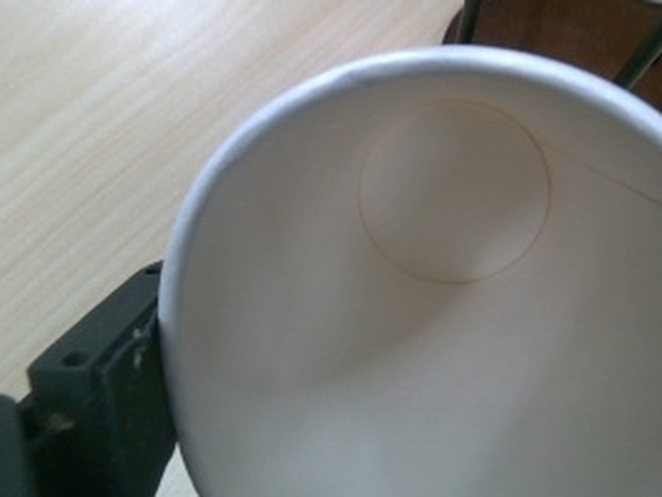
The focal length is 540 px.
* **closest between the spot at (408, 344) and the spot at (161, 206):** The spot at (408, 344).
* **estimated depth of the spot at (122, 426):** 6.8 cm.
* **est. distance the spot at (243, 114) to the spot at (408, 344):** 17.1 cm.
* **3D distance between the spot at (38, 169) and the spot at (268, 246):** 21.1 cm.
